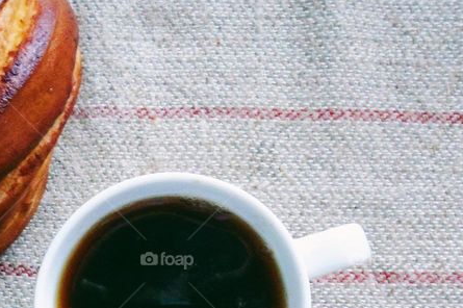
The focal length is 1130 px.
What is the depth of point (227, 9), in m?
0.423
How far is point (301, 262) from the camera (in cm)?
35.3
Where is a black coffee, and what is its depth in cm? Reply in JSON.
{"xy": [172, 307], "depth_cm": 36.2}
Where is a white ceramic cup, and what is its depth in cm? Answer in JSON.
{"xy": [282, 251], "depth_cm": 35.5}
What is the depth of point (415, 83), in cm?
42.6
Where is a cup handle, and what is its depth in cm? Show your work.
Position in the image: (333, 250)
Opposite edges: (300, 257), (367, 241)
Size in pixels = sqrt((367 - 300)**2 + (257 - 241)**2) = 69 px
Actual size ~ 2.2 cm
Distance = focal length * actual size / size in pixels = 1130 * 2.2 / 69 = 36.0 cm
